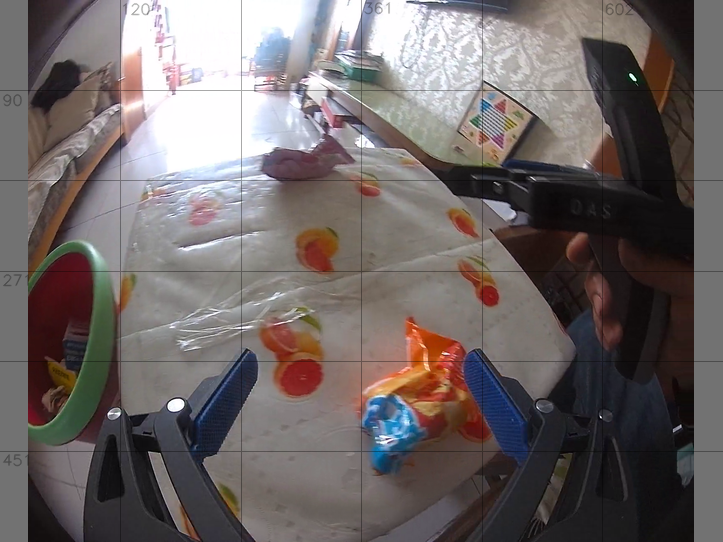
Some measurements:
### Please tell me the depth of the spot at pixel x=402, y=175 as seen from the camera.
0.438 metres

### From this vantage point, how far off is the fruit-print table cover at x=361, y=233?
0.314 metres

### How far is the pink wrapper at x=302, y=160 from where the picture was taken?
0.335 metres

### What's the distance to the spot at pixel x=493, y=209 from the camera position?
0.622 metres

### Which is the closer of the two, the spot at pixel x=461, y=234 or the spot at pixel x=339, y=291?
the spot at pixel x=339, y=291

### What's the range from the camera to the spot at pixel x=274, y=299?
0.231 metres

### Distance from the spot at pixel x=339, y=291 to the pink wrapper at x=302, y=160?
0.210 metres

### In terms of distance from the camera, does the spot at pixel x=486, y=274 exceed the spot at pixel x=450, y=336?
yep

